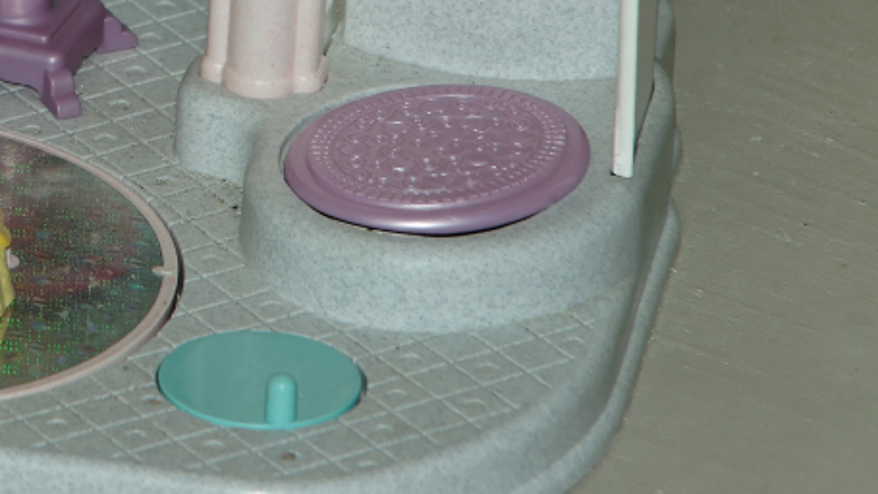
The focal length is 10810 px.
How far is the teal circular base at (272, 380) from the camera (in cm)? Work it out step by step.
Edges: (156, 380), (363, 380)
True span ≈ 6.6 cm
Span in pixels = 363 - 156 = 207 px
Depth = focal length × true span / span in pixels = 10810 × 6.6 / 207 = 344.7 cm
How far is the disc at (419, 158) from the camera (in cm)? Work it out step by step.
Edges: (285, 158), (588, 158)
True span ≈ 9.8 cm
Span in pixels = 588 - 285 = 303 px
Depth = focal length × true span / span in pixels = 10810 × 9.8 / 303 = 349.6 cm
